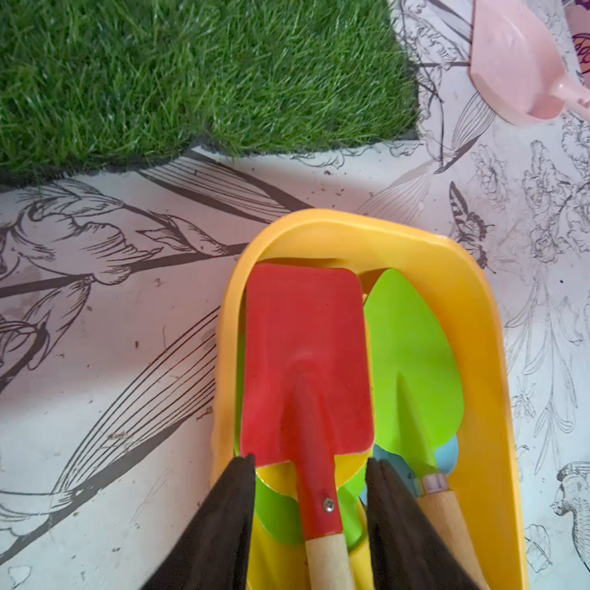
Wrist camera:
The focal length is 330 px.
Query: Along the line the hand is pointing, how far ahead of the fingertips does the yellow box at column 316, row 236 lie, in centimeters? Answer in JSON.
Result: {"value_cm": 8.9}
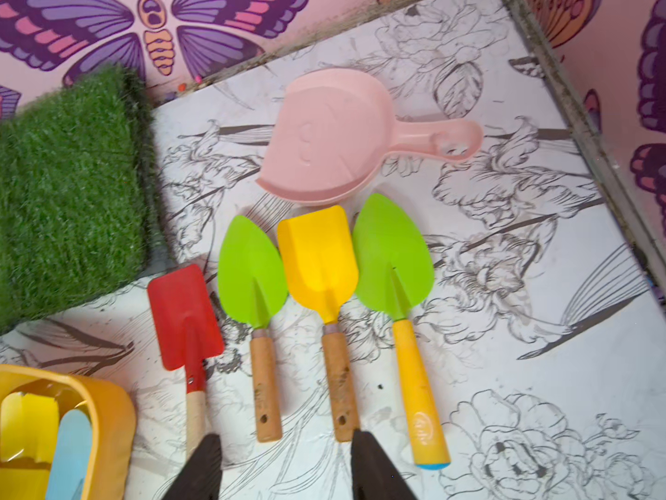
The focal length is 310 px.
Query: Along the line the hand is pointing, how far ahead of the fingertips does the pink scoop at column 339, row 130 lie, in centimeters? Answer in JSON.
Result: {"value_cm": 29.8}
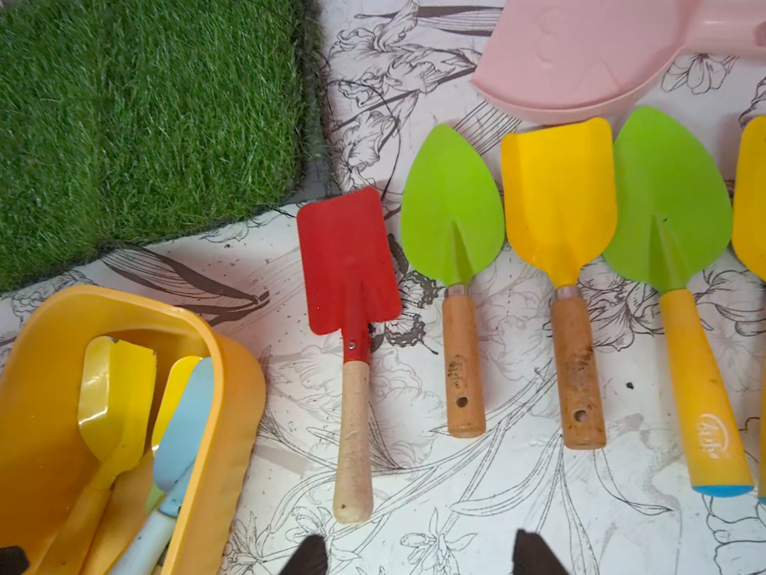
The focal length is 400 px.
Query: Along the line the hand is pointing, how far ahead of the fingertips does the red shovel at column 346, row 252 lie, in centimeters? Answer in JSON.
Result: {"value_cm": 21.0}
